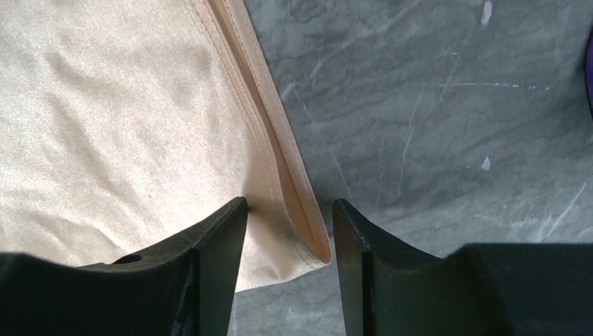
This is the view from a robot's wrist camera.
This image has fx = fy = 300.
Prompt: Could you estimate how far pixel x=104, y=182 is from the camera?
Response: ~152 mm

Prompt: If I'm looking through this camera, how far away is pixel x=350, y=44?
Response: ~127 mm

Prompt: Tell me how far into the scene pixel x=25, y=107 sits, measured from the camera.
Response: ~138 mm

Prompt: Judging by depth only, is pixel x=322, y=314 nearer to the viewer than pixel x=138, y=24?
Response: nope

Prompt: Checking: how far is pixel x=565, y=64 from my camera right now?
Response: ~128 mm

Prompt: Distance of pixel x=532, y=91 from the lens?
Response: ~132 mm

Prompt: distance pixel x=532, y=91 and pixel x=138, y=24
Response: ~172 mm

